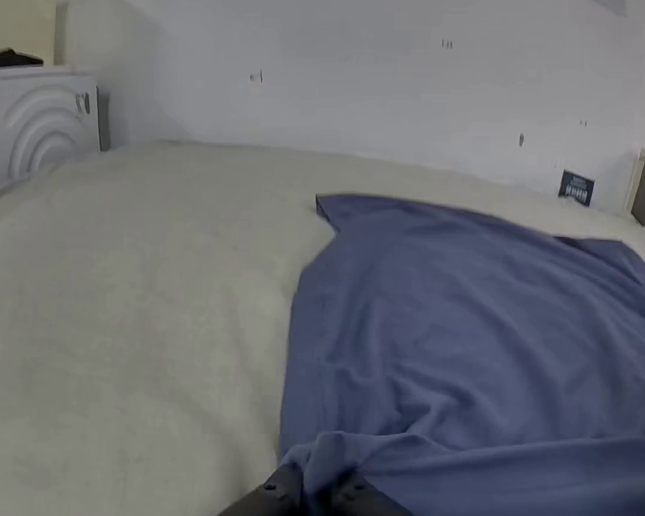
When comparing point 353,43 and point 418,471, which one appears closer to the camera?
point 418,471

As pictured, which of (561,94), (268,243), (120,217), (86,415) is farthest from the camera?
(561,94)

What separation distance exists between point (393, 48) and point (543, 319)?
1.131 m

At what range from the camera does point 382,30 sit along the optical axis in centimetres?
102.9

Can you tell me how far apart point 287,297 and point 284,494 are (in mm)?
170

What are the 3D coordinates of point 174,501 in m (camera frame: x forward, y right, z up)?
(0.103, -0.060, -0.094)

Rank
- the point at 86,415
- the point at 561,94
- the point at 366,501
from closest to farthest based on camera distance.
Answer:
the point at 366,501
the point at 86,415
the point at 561,94

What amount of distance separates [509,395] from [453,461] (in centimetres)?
6.7

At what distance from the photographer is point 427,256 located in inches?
12.22

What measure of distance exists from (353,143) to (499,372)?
1.120 meters

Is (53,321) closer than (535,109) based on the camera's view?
Yes

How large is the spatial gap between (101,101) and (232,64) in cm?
58.4

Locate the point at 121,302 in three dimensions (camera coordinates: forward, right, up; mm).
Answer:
(220, -147, -28)

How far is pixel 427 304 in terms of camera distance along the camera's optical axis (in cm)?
24.5

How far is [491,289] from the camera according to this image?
0.889 feet

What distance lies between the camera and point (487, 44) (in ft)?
3.301

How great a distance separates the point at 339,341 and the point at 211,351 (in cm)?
7.6

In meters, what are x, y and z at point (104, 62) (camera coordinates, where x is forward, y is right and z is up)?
(1.090, -0.870, 0.849)

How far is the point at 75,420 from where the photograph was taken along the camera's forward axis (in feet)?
0.418

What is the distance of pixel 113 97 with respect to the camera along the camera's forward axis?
1.151m

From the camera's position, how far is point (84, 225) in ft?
1.161

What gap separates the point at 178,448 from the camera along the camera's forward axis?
0.125 metres
